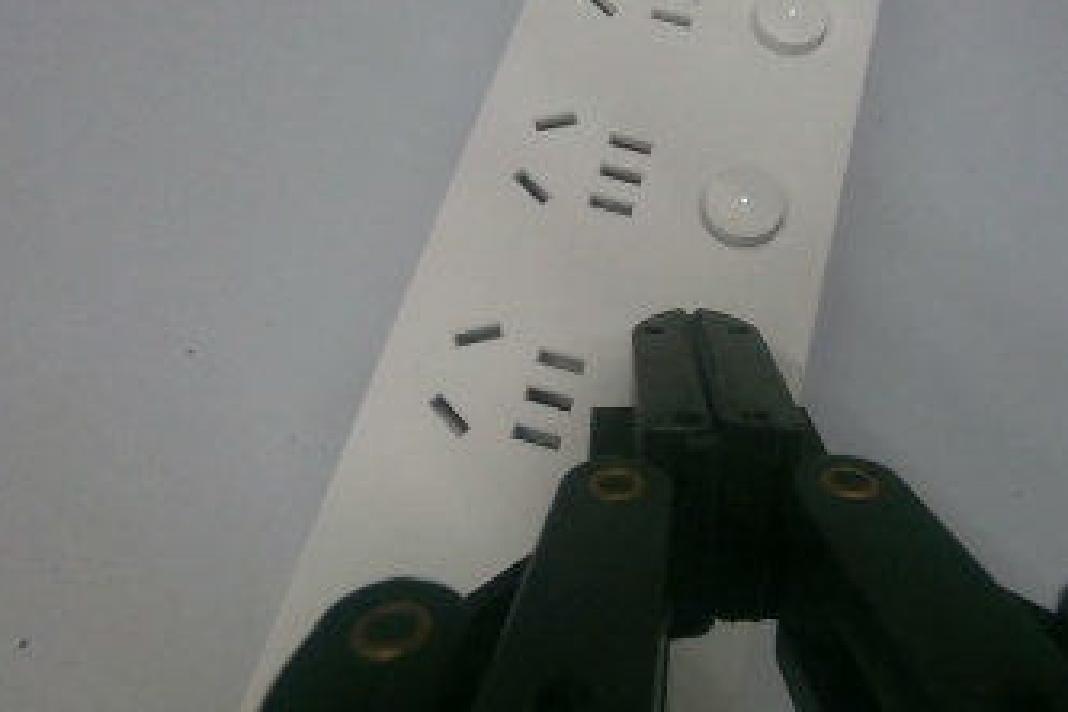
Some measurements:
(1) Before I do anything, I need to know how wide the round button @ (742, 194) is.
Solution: ~0.012m
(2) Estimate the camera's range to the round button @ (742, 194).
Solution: ~0.104m
